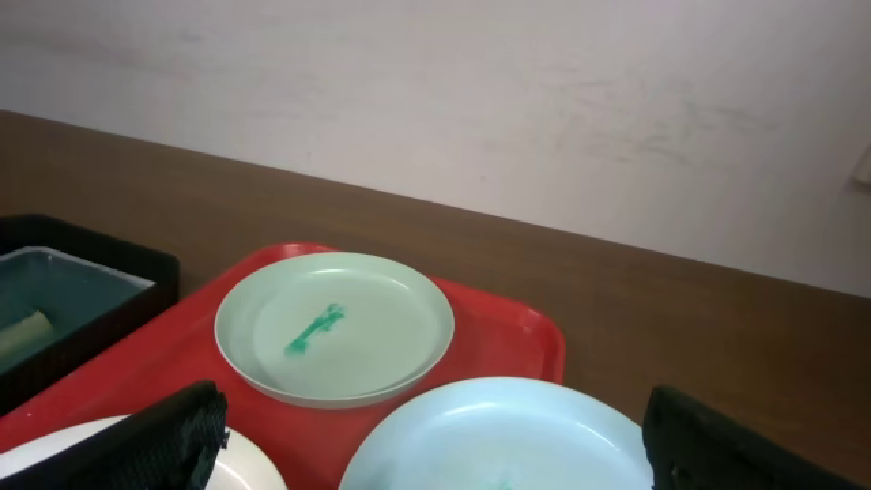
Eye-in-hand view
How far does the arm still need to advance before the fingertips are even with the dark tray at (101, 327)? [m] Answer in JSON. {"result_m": 0.175}
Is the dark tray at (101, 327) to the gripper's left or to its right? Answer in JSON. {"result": "left"}
